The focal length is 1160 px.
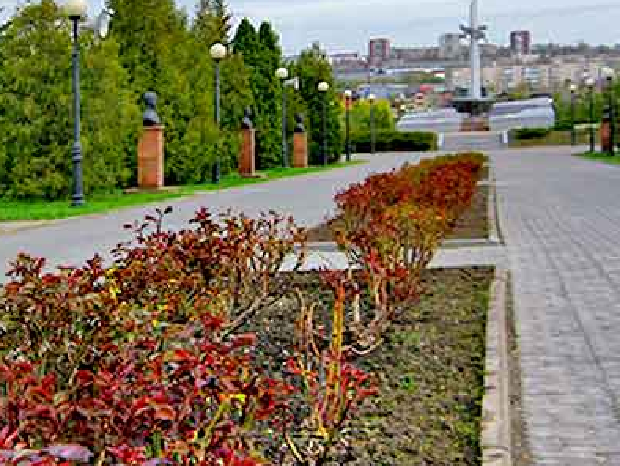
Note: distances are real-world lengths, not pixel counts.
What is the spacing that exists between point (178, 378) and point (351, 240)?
17.8 feet

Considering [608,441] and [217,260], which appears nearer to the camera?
[608,441]

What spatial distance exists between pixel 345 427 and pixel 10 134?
71.5ft

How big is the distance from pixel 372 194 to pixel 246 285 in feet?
13.3

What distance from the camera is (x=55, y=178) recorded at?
25.0m

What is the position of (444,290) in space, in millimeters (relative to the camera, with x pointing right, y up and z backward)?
(1060, -455, -9314)

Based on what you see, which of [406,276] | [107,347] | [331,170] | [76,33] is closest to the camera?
[107,347]

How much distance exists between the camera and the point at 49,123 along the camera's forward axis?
25.2 metres

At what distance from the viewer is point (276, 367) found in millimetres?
5696

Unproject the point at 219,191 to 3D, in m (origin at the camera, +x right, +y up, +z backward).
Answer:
(-2.32, 1.07, -29.73)

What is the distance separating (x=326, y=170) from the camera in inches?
1769

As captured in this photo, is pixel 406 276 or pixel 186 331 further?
pixel 406 276

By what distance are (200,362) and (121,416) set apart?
46 cm

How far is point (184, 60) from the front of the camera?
1348 inches

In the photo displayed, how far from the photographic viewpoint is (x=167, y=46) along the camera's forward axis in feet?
111

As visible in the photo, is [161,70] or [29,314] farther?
[161,70]

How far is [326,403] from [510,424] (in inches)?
51.7

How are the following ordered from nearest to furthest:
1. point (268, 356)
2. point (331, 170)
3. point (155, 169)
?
1. point (268, 356)
2. point (155, 169)
3. point (331, 170)

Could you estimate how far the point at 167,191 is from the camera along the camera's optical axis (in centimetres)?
2937

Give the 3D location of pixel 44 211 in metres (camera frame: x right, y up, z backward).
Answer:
(-4.82, 0.39, -20.93)

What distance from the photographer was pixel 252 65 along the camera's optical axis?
150 feet

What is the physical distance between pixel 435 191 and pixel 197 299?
7197mm

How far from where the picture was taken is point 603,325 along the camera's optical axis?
8.24 meters
